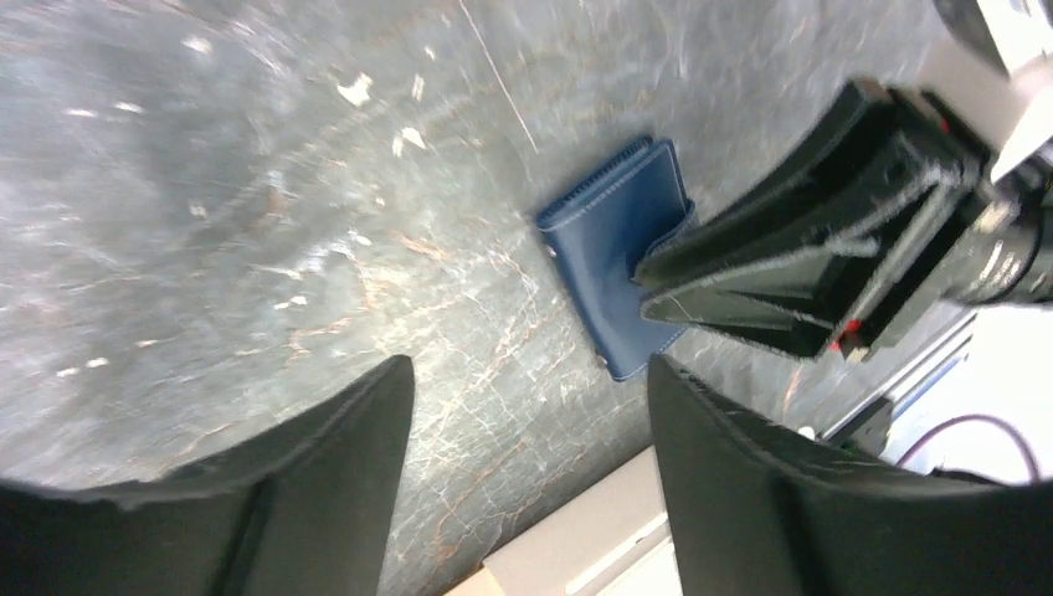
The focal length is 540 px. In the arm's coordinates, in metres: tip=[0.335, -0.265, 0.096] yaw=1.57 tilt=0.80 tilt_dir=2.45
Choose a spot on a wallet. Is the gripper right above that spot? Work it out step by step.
Wallet: pixel (620, 217)
Going straight down, the gripper lands at: (415, 295)
Gap right in the picture ≈ 0.096 m
Gap up in the picture ≈ 0.024 m
Picture right, in the arm's axes = (cos(yaw), sin(yaw)) = (cos(1.57), sin(1.57)) = (0.001, 1.000)
Picture up, in the arm's axes = (-sin(yaw), cos(yaw)) = (-1.000, 0.001)
Move = gap right × picture right + gap up × picture up = 0.096 × (0.001, 1.000) + 0.024 × (-1.000, 0.001) = (-0.024, 0.096) m
New position = tip + move = (0.335, -0.265) + (-0.024, 0.096) = (0.311, -0.169) m
Distance to move = √((-0.024)² + 0.096²) = 0.099 m
Lined up (within 0.02 m)? 0.099 ≥ 0.02, so no
